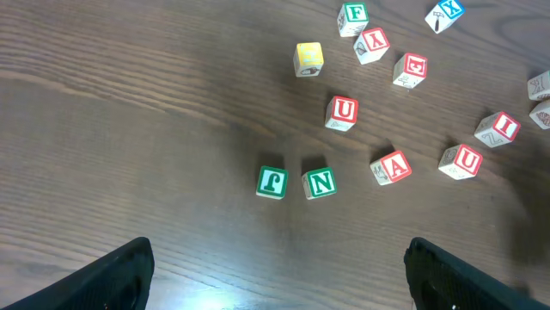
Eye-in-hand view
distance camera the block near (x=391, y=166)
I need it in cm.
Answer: Looks like 32.2 cm.
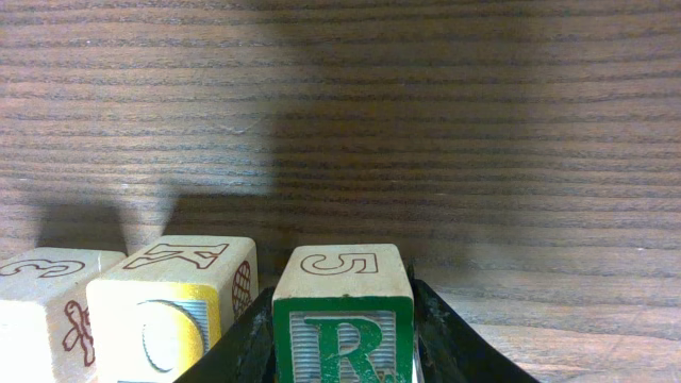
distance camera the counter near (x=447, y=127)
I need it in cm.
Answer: Looks like 9.3 cm.
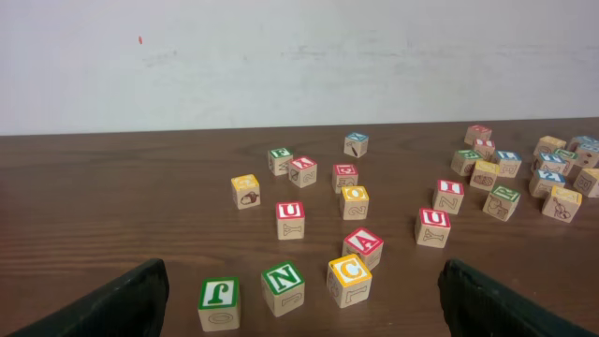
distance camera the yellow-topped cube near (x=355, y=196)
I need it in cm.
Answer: Looks like 36.5 cm.
